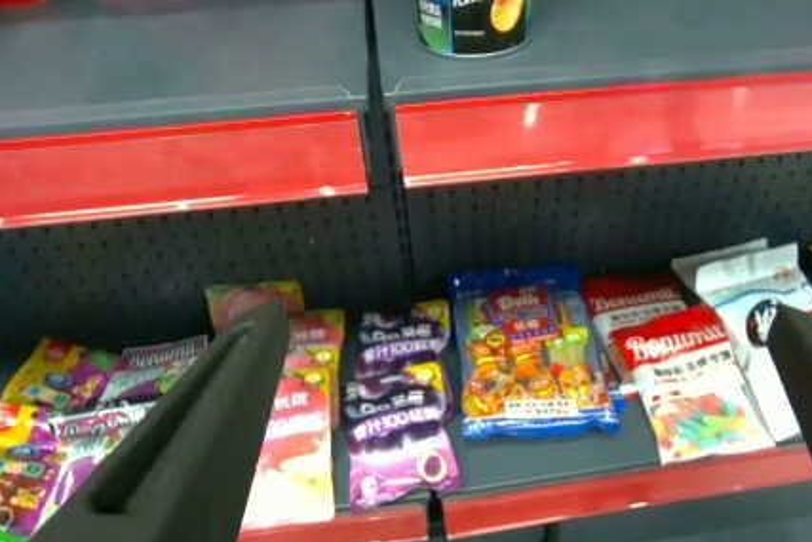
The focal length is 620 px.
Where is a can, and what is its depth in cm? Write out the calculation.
Pixel: (472, 31)
Opposite edges: (419, 28), (527, 28)
Apparent span = 527 − 419 = 108 px
Real span ≈ 6.0 cm
Distance from the camera = focal length × real span / apparent span = 620 × 6.0 / 108 = 34.4 cm
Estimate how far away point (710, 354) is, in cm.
68.1
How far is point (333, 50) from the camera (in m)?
0.339
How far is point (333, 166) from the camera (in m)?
0.304
